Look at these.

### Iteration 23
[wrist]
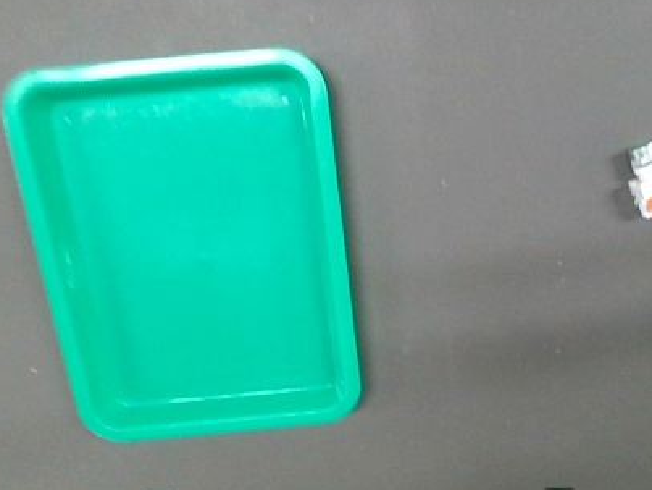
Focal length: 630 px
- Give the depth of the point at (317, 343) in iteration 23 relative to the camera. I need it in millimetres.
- 596mm

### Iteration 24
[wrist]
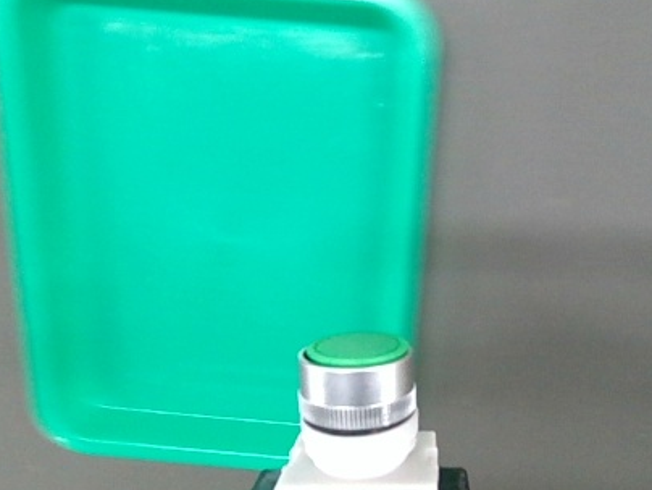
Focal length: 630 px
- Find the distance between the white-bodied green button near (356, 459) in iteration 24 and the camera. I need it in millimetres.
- 140mm

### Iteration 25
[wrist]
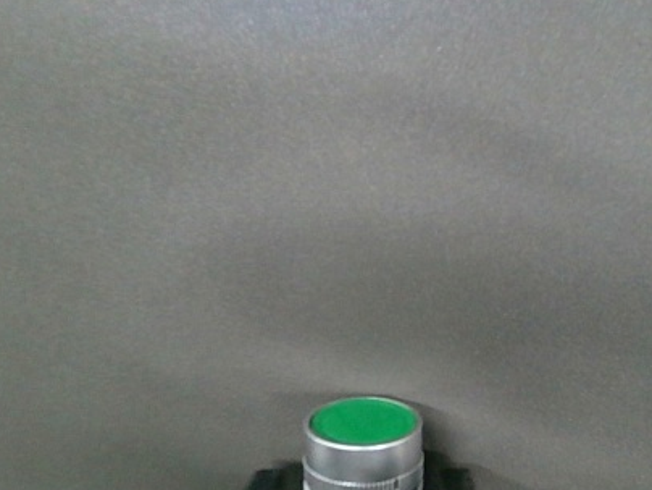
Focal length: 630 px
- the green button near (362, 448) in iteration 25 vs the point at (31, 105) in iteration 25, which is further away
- the point at (31, 105) in iteration 25

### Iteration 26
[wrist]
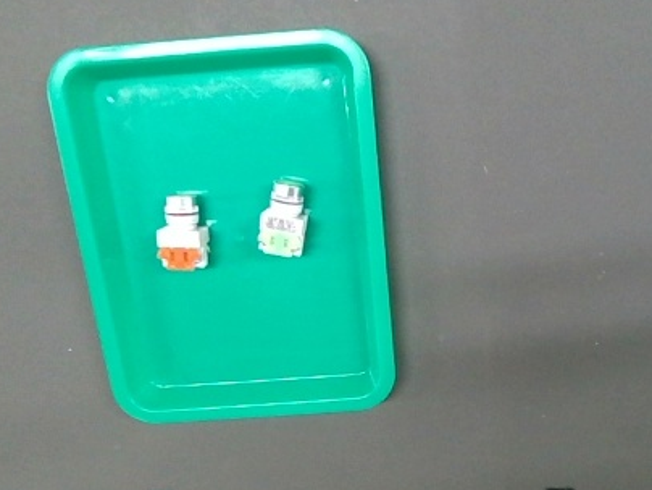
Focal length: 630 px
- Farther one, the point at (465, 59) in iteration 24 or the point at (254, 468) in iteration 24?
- the point at (254, 468) in iteration 24
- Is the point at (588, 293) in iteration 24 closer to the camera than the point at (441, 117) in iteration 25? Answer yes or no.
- no
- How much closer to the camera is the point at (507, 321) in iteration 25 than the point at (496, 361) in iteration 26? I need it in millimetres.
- 436mm
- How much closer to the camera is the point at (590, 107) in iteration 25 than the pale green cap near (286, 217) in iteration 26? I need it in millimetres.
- 418mm
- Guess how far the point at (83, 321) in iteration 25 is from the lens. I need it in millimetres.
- 162mm
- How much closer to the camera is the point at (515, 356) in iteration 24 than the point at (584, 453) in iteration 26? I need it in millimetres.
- 148mm
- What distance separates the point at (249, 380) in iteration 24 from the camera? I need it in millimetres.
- 471mm
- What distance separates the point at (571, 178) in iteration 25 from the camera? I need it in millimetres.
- 132mm
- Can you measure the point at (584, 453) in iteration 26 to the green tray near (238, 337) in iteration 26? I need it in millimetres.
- 361mm
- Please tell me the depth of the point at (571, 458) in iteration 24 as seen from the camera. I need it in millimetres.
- 450mm
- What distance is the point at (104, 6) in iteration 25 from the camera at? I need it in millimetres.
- 144mm
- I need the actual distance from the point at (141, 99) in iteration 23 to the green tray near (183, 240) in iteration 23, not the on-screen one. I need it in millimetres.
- 124mm
